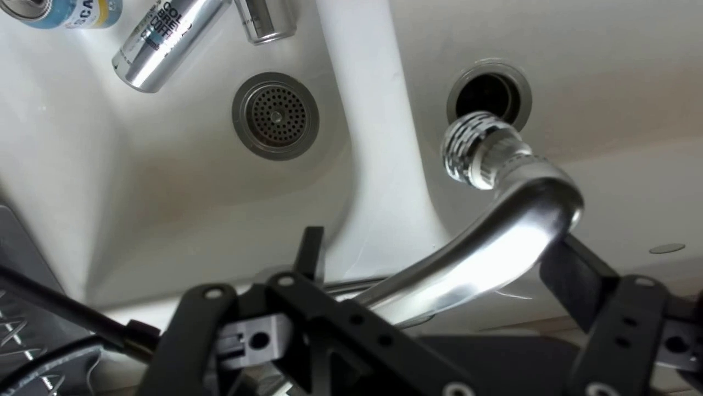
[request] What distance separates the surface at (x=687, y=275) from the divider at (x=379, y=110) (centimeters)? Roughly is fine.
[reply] 31 cm.
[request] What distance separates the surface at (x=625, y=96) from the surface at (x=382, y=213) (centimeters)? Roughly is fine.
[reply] 43 cm.
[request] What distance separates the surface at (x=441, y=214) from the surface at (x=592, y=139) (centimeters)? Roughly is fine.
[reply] 34 cm.
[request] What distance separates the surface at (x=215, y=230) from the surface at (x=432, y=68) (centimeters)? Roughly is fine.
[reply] 36 cm.
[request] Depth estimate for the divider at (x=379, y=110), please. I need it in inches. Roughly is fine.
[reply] 13 in.
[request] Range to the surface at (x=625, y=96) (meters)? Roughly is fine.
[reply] 0.55 m.
